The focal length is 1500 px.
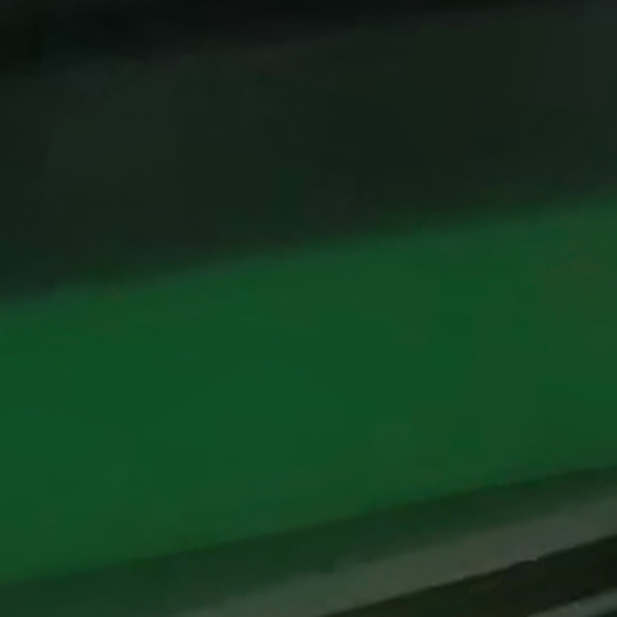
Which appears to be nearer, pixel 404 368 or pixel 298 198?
pixel 404 368

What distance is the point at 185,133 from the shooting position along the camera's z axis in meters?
0.796

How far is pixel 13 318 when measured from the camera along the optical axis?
58.2cm

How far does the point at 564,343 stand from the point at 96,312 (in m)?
0.182

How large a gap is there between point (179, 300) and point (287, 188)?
0.708 feet

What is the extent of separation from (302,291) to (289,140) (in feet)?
0.694

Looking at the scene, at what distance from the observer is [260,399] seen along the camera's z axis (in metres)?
0.596

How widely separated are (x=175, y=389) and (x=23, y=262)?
0.761ft

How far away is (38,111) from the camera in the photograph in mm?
786

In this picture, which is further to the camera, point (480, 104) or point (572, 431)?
point (480, 104)

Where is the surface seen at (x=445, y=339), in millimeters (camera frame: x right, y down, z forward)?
(54, 12, 592)

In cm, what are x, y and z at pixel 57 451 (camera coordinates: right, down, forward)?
(-9.8, 5.6, 58.3)

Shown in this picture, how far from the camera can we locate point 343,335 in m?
0.598

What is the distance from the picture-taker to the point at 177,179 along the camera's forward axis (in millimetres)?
798

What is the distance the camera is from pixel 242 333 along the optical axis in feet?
1.963

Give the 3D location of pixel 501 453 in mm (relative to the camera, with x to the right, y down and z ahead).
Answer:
(75, 56, 582)

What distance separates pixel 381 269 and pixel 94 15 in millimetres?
270

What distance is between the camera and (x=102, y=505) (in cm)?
58.4

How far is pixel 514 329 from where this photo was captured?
586mm

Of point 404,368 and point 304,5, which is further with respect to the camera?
point 304,5

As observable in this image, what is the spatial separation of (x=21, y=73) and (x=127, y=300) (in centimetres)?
23.7
